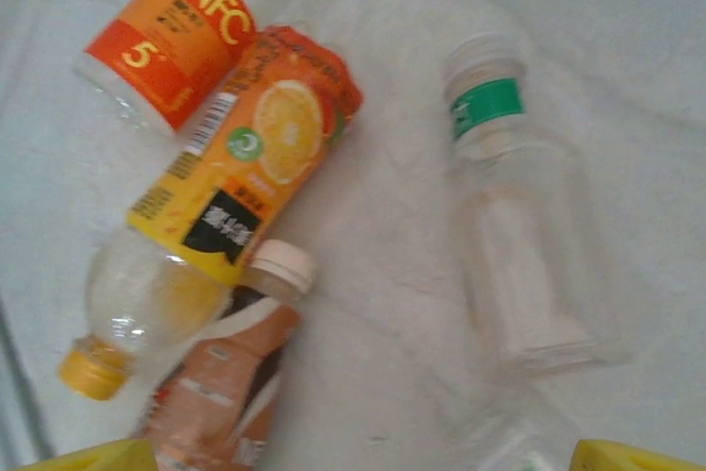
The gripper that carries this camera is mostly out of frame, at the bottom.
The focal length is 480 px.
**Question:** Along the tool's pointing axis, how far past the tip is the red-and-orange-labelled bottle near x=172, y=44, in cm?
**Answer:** That'd be 20.0 cm.

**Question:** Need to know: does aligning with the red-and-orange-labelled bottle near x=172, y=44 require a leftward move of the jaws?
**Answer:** yes

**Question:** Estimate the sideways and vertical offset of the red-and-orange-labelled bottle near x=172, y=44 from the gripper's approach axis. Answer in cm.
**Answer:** You'd move 9.5 cm to the left and 7.5 cm up.

